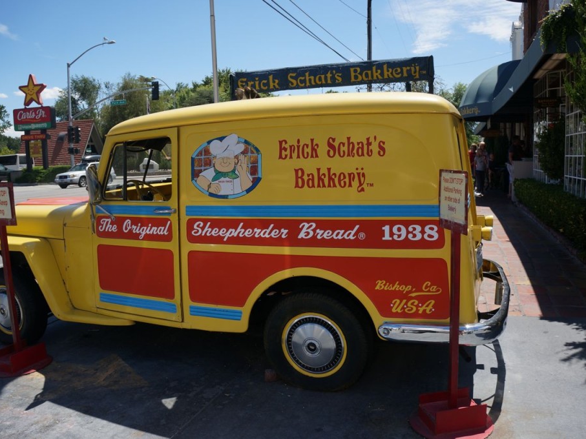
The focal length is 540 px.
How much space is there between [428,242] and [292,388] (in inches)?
61.5

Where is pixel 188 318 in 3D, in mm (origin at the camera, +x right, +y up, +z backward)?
(-839, -795, -4363)

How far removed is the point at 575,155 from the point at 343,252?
768cm

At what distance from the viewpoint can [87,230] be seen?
479cm

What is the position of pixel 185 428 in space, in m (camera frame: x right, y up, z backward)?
(-0.71, -1.39, -3.63)

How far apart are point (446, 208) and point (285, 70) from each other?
1076 cm

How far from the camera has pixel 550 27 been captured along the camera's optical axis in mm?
7683

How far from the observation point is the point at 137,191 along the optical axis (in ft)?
16.4

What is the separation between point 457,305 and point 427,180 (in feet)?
2.76

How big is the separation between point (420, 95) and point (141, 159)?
9.22 feet

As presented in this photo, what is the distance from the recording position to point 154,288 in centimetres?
447

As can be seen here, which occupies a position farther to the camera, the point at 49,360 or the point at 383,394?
the point at 49,360

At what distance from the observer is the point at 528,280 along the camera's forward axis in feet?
22.8

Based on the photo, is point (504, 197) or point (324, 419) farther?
point (504, 197)

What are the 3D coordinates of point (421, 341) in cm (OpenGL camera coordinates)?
(87, -82, -365)

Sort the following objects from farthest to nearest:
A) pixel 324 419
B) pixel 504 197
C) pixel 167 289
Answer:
pixel 504 197 > pixel 167 289 > pixel 324 419

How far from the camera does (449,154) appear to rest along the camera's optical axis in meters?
3.57

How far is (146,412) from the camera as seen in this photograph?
12.7 ft

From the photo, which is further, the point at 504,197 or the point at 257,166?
the point at 504,197

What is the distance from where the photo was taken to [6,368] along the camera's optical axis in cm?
463

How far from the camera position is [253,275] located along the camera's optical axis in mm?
4080

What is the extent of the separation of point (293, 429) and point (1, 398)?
2318mm

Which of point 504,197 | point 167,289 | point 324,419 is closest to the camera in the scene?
point 324,419
